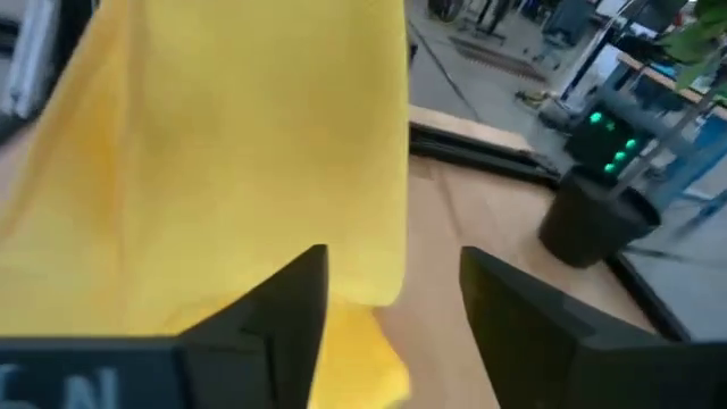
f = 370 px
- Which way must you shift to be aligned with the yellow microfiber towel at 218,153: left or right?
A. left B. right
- A
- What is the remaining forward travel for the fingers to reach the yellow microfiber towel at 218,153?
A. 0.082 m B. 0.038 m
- A
